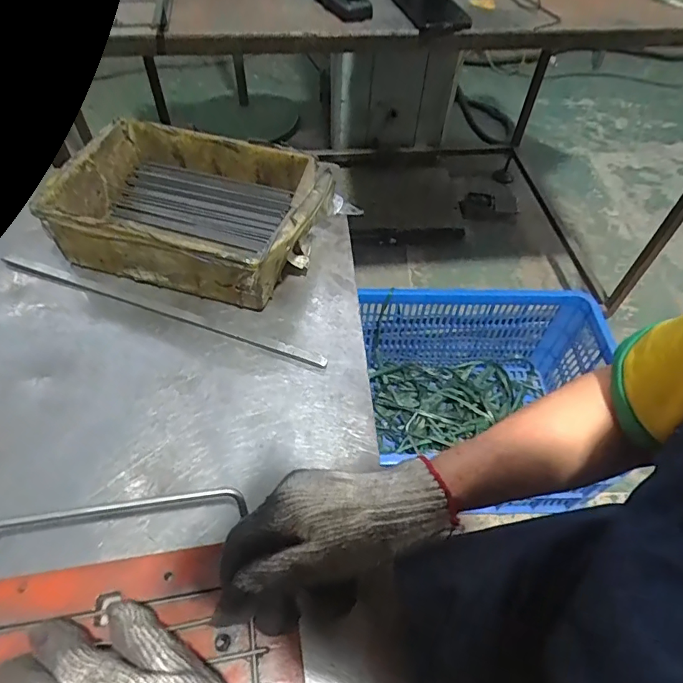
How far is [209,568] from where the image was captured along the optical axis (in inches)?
13.50

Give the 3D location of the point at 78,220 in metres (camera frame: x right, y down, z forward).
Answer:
(-0.246, -0.113, 0.453)

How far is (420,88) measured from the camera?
1.505 m

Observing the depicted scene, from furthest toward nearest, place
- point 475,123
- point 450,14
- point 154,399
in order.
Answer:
point 475,123 > point 450,14 > point 154,399

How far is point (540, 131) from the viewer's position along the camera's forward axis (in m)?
2.117

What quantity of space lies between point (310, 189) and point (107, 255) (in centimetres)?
21.5

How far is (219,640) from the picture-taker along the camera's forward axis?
12.28 inches

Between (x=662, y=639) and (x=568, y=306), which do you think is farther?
(x=568, y=306)

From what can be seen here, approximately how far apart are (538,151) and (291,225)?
70.01 inches

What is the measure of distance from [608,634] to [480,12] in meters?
0.771

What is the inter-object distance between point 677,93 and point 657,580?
233.8 centimetres

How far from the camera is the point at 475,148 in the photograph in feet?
5.826

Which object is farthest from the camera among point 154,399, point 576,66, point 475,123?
point 576,66

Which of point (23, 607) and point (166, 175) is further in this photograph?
point (166, 175)

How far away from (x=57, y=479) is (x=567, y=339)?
111.5 cm

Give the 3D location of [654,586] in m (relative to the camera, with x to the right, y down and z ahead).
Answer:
(0.156, 0.122, 0.241)

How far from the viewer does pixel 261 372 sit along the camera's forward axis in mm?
452

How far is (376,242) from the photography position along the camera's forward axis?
61.50 inches

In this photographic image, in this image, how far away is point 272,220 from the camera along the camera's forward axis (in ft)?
1.785

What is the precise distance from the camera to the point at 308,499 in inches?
11.18

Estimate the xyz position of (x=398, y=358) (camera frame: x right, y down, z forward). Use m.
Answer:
(0.146, 0.042, 1.242)

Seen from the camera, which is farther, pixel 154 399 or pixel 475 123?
pixel 475 123

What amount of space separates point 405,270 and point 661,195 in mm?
1128
